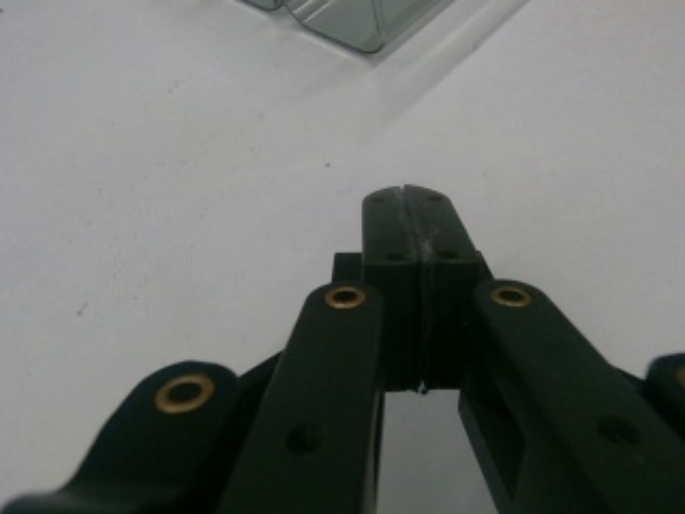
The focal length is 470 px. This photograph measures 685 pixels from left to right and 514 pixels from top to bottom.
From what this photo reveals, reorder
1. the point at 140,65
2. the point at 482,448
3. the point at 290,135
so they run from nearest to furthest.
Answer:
the point at 482,448 → the point at 290,135 → the point at 140,65

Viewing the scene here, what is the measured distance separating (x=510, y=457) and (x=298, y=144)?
0.124 meters

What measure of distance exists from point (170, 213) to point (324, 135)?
0.191 feet

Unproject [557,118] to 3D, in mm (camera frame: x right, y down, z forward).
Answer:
(69, -45, 145)

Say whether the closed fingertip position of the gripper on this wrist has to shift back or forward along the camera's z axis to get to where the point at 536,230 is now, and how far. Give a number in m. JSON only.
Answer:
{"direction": "forward", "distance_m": 0.019}

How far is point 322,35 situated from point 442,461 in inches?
6.63

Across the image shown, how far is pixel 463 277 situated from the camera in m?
0.085

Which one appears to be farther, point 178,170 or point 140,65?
point 140,65

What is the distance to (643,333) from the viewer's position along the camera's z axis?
10.6cm

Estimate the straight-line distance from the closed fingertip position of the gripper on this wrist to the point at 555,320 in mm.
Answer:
44

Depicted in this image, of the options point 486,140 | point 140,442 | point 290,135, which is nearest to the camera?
point 140,442

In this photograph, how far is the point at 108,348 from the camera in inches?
5.44

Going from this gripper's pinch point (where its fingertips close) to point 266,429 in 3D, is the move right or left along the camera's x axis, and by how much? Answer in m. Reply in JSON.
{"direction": "left", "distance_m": 0.022}

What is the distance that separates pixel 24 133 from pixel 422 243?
0.621 ft

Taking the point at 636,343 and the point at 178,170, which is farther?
the point at 178,170

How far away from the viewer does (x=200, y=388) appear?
0.065 m

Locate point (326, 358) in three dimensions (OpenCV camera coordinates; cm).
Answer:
(-0.2, 1.4, 6.5)

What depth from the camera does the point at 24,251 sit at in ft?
0.543

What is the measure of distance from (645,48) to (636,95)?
0.024 meters

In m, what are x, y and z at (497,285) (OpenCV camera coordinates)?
(0.028, 0.005, 0.081)

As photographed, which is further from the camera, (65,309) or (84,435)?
(65,309)

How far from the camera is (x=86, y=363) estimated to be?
137mm

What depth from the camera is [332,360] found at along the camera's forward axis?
6.5 centimetres

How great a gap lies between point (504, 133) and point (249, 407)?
11.9cm

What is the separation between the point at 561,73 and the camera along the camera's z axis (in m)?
0.154

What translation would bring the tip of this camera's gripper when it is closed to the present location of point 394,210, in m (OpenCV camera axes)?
(-0.001, -0.006, 0.000)

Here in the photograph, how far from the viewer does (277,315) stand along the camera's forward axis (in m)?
0.131
